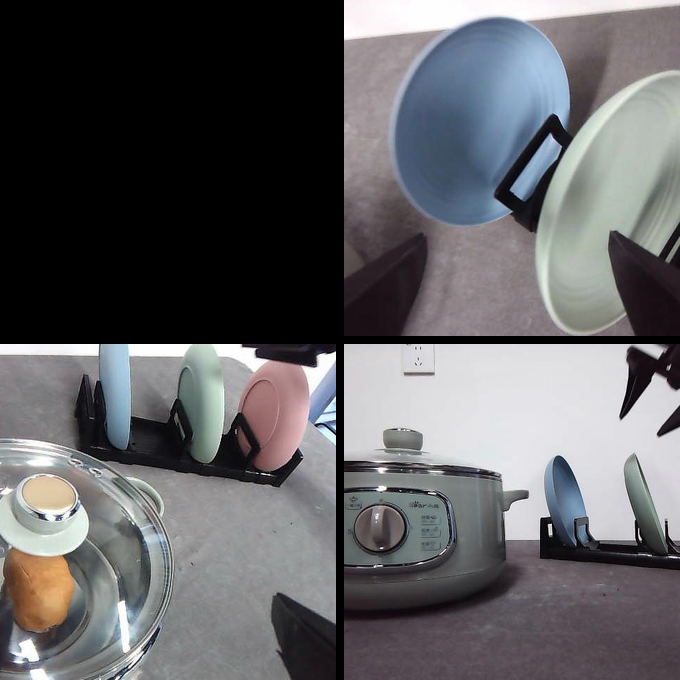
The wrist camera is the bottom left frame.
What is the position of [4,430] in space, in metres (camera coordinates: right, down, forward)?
(-0.260, -0.130, 0.592)

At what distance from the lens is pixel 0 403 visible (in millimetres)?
631

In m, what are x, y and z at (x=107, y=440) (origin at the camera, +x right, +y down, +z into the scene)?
(-0.099, -0.116, 0.610)

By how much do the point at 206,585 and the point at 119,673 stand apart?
0.883 ft

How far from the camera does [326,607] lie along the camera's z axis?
59.9 centimetres

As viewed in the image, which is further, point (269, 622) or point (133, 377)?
point (133, 377)

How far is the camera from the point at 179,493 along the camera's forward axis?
2.137 feet

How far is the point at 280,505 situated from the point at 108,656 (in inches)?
21.21

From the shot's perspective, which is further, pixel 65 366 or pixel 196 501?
pixel 65 366

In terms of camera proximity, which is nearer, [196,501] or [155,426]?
[196,501]

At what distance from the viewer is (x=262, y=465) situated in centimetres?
71.9

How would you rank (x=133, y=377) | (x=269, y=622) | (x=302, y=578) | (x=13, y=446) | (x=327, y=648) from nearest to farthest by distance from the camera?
(x=327, y=648), (x=13, y=446), (x=269, y=622), (x=302, y=578), (x=133, y=377)

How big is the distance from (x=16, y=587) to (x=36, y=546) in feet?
0.27

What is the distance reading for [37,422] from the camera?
637mm

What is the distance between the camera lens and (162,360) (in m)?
0.98

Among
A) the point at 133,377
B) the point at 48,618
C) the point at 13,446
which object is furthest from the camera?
the point at 133,377

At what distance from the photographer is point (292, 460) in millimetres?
731

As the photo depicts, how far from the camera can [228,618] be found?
51.4 cm

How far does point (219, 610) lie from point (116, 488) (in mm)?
234

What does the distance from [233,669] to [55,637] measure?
8.76 inches

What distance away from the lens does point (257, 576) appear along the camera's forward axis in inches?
23.08

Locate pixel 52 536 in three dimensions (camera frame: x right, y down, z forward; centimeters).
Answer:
(-8.7, 1.8, 28.1)

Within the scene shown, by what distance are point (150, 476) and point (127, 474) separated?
4.4cm
